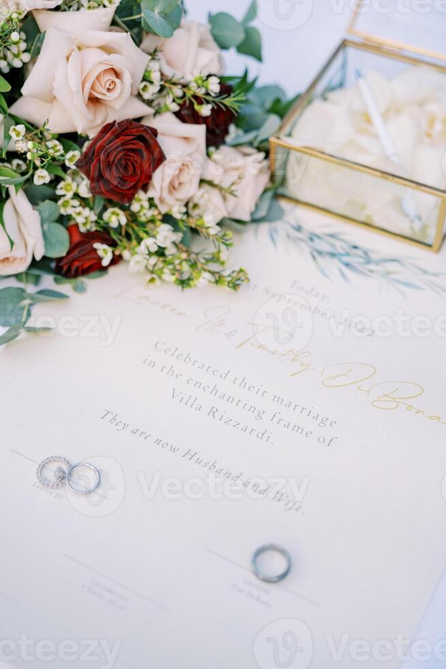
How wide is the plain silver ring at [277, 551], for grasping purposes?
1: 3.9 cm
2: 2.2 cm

2: 2.2 cm

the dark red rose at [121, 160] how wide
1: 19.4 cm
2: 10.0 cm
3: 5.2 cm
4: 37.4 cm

3: 5.2 cm

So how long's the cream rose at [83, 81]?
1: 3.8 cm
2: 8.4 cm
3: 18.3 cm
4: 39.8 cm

2: 8.4 cm

